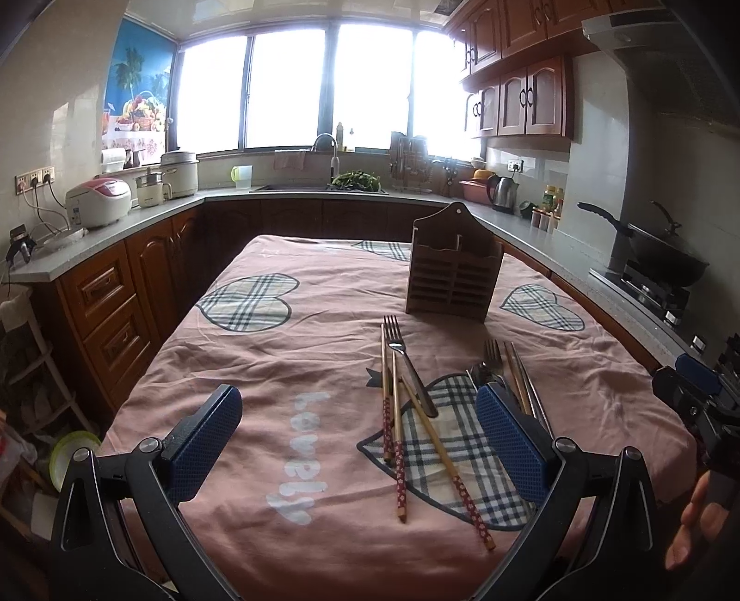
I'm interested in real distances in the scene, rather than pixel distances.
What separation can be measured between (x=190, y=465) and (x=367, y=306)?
0.42 meters

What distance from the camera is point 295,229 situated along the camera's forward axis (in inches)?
60.84

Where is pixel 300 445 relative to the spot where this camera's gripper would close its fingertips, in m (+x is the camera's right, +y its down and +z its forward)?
(-0.051, 0.095, 0.105)

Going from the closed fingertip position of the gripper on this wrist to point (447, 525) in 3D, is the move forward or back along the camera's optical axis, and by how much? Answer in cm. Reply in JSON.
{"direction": "forward", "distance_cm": 3.2}

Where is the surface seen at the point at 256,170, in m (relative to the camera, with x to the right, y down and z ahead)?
(-0.733, -0.980, 1.862)

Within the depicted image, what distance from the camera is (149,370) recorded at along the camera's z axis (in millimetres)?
289

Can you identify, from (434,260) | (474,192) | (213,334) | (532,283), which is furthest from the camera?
(474,192)

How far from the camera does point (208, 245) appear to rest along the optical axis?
1550 mm

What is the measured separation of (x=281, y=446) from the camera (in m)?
0.23

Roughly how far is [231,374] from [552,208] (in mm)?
1616

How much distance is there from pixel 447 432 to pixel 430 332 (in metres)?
0.18

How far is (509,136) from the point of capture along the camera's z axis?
1.26m

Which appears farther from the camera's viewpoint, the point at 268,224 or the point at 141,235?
the point at 268,224

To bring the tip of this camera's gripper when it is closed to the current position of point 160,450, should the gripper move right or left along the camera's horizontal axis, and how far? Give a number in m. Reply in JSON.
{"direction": "left", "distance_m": 0.056}

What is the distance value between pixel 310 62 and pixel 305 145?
0.77 m

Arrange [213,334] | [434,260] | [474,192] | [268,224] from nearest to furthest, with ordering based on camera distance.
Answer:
1. [213,334]
2. [434,260]
3. [268,224]
4. [474,192]

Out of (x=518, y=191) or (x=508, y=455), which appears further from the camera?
(x=518, y=191)

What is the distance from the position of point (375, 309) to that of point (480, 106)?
1.82 meters

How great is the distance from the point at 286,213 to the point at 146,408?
1.41 m

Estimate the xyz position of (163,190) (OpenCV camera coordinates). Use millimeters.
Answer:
(-1121, -656, 1291)

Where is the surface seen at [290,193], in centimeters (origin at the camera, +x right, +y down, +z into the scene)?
(-35.4, -59.5, 144.0)

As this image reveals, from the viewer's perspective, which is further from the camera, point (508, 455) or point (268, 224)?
point (268, 224)

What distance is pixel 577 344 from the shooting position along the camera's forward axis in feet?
1.27

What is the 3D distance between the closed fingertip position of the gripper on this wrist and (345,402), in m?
0.17

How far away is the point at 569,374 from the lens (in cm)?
32.0

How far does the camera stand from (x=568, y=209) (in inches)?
35.91

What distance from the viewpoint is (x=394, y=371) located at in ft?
1.09
